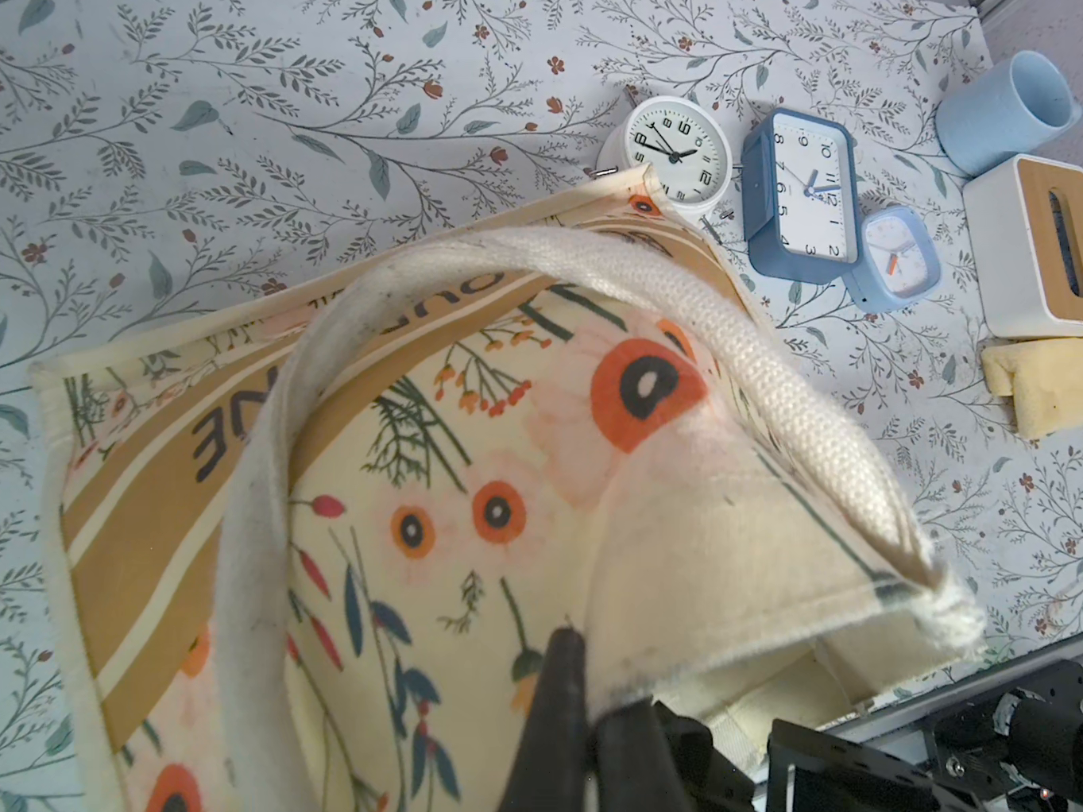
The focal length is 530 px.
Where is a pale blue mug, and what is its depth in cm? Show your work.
Position in the image: (1001, 116)
Opposite edges: (981, 75), (1025, 151)
Size in pixels = √((1025 − 981)² + (151 − 75)²) = 88 px
True size ≈ 8.9 cm
Depth = focal length × true size ÷ size in pixels = 530 × 8.9 ÷ 88 = 53.6 cm
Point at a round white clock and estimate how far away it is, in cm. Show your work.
Position in the image: (667, 136)
Opposite edges: (622, 122), (729, 182)
Size in pixels = √((729 − 622)² + (182 − 122)²) = 123 px
True size ≈ 10.1 cm
Depth = focal length × true size ÷ size in pixels = 530 × 10.1 ÷ 123 = 43.5 cm
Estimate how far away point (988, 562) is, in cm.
51.6
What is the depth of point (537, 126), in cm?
45.7
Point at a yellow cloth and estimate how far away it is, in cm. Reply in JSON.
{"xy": [1059, 374], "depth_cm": 57.1}
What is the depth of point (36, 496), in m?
0.312
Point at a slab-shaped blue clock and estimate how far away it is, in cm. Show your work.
Position in the image: (800, 160)
Opposite edges: (798, 112), (802, 281)
Size in pixels = √((802 − 798)² + (281 − 112)²) = 169 px
True size ≈ 15.2 cm
Depth = focal length × true size ÷ size in pixels = 530 × 15.2 ÷ 169 = 47.7 cm
